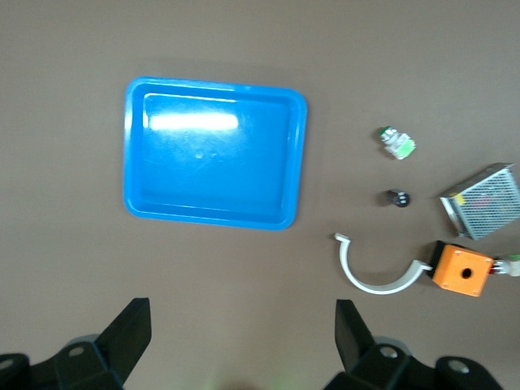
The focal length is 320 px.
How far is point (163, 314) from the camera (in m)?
0.674
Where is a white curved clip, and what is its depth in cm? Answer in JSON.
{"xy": [416, 268], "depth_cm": 62.8}
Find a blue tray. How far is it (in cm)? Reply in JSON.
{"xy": [214, 149], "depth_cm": 61.4}
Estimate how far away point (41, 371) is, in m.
0.102
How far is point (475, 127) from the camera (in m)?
0.595
